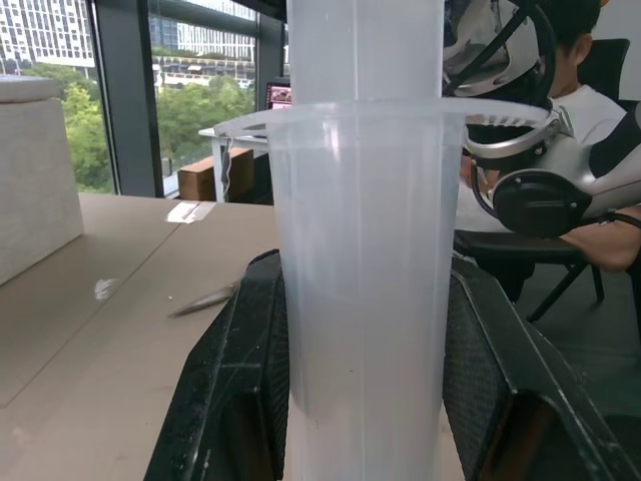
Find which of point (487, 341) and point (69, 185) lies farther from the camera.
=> point (69, 185)
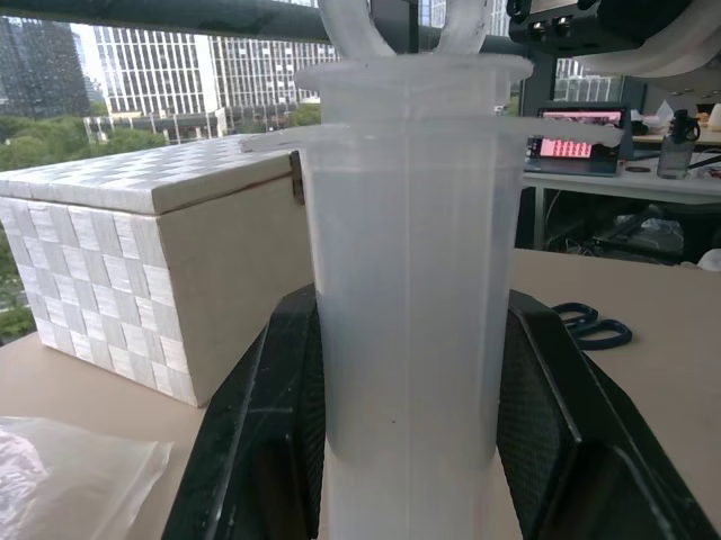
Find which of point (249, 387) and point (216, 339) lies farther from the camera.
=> point (216, 339)
